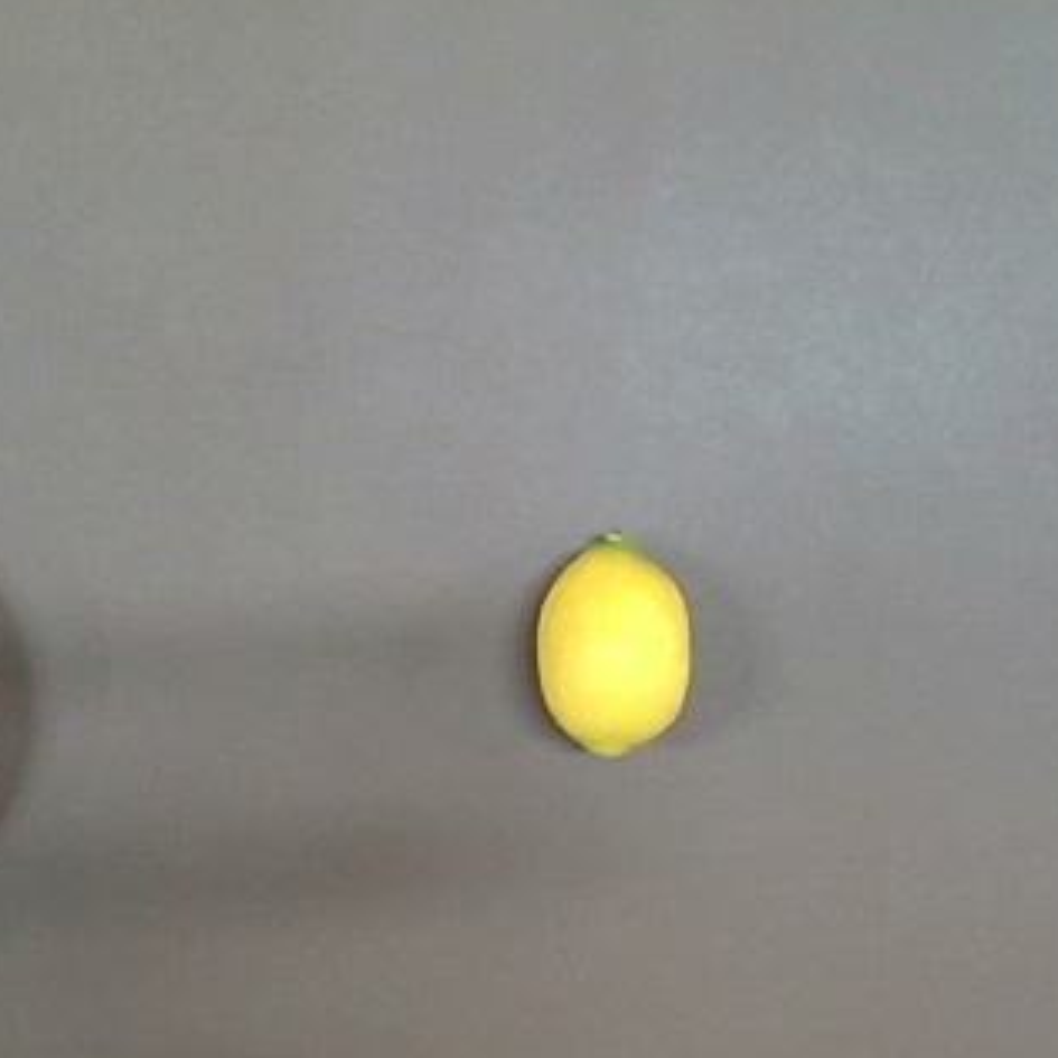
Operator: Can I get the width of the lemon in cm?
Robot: 7.3 cm
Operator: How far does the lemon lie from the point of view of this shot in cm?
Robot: 52.0 cm
